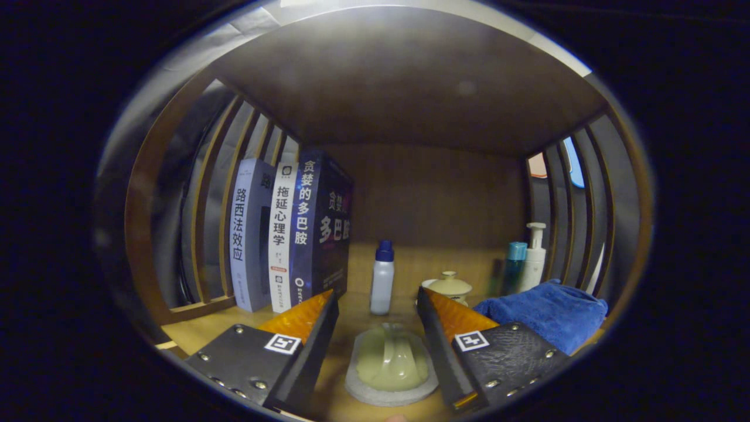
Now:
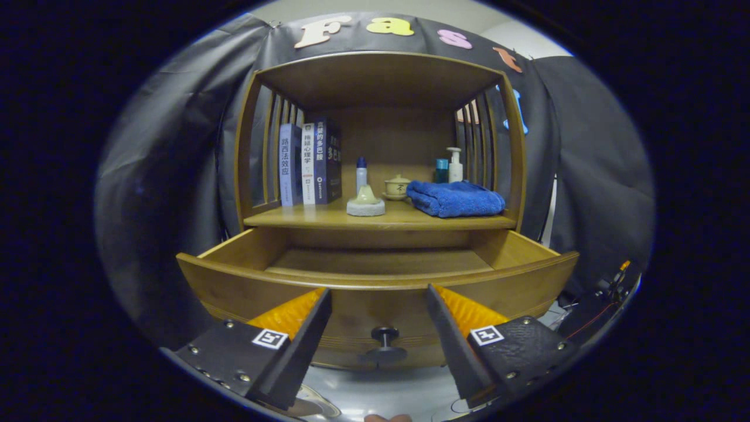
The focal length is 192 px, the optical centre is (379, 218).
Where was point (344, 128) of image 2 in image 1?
[358, 179]
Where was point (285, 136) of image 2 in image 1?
[243, 185]
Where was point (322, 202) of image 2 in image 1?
hidden
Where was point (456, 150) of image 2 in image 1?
[539, 227]
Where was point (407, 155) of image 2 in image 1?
[458, 232]
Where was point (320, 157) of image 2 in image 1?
[301, 238]
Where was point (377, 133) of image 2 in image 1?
[412, 191]
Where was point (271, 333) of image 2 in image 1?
on the gripper
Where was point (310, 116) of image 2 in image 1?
[308, 155]
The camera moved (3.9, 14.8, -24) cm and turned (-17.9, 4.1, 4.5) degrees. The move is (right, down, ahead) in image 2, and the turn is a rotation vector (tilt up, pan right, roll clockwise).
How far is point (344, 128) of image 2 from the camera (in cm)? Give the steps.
In image 1: (358, 179)
Lens distortion: too large to triangulate
Depth by eye ≈ 57.6 cm
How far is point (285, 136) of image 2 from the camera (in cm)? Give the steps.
In image 1: (243, 185)
Lens distortion: too large to triangulate
Depth by eye ≈ 41.1 cm
